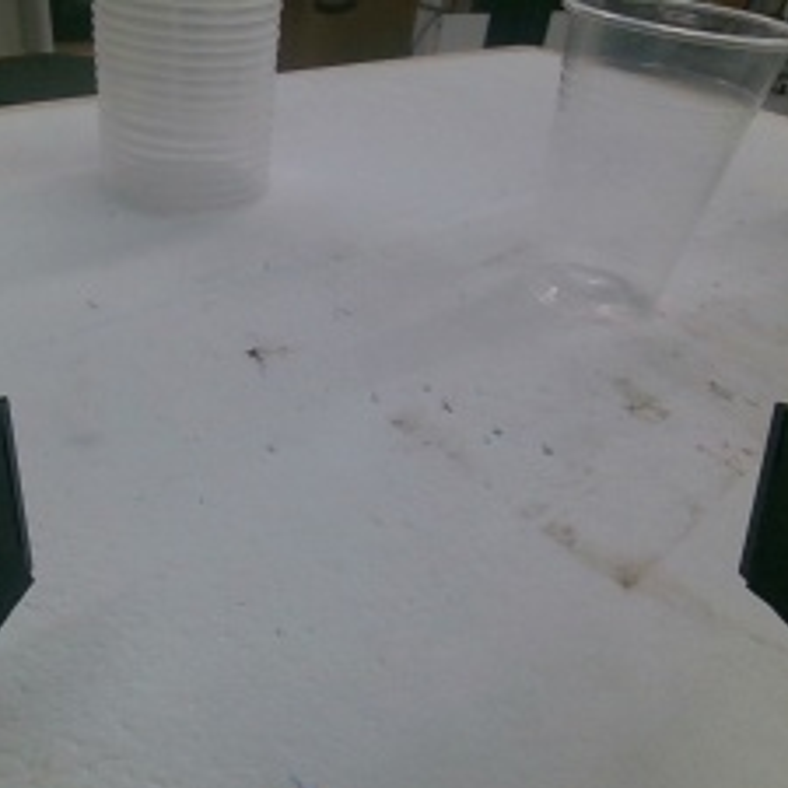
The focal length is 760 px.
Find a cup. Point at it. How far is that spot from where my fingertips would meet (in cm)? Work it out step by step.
Where the fingertips would meet: pixel (380, 470), depth ≈ 11.4 cm
Cup: pixel (187, 50), depth ≈ 26.8 cm
Ahead = object depth - fingertip depth = 26.8 - 11.4 = 15.4 cm
Right of the fingertips ≈ -5.5 cm
Down from the fingertips ≈ -13.8 cm
Straight-line distance = √(ahead² + right² + down²) = √(15.4² + (-5.5)² + (-13.8)²) = 21.4 cm
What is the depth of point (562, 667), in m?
0.153
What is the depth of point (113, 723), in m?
0.134
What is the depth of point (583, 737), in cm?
14.1
